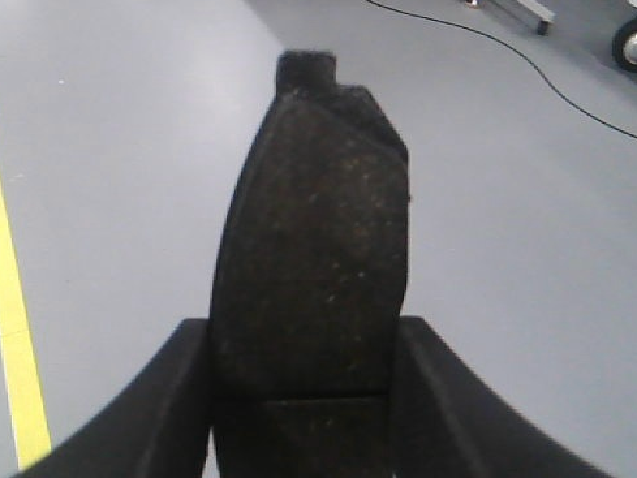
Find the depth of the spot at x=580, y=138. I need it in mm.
1972 mm
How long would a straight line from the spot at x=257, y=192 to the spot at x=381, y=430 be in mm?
49 mm
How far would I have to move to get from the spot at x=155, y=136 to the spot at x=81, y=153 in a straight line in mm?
205 mm
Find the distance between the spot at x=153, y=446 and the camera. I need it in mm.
80 mm
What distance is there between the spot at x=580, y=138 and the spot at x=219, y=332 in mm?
2054 mm
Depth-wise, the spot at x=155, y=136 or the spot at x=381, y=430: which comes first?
the spot at x=381, y=430
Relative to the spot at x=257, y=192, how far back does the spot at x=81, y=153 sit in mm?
1600 mm
